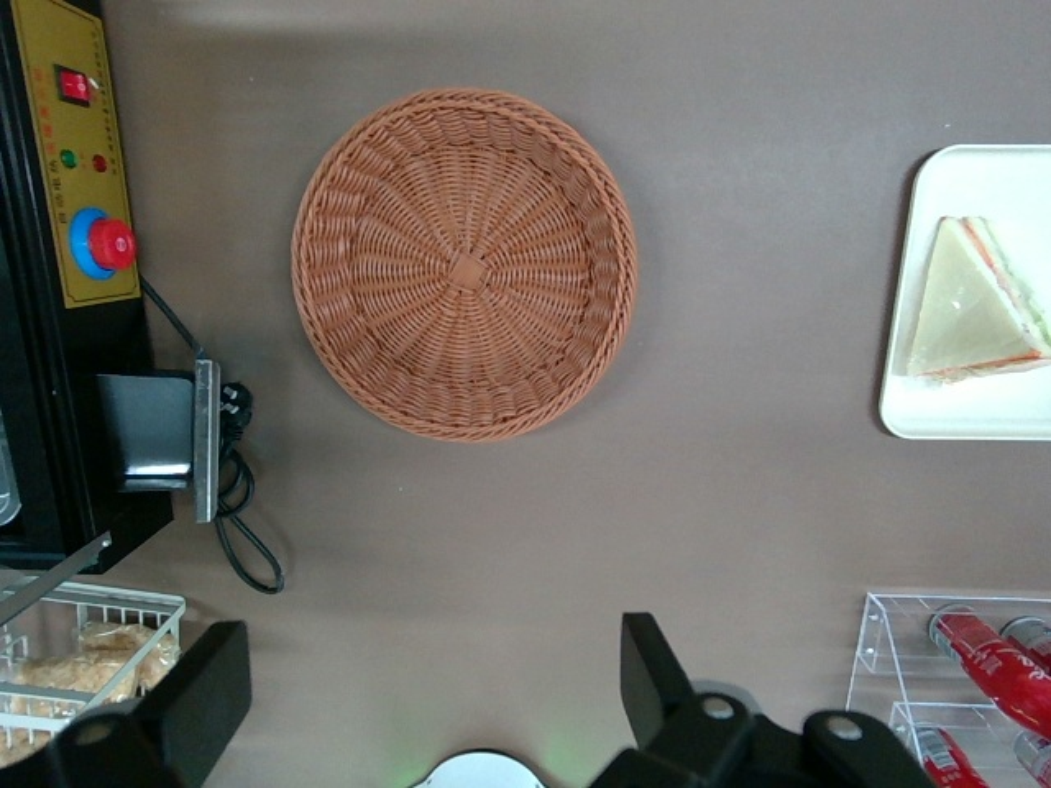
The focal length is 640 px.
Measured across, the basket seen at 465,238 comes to 29 cm.
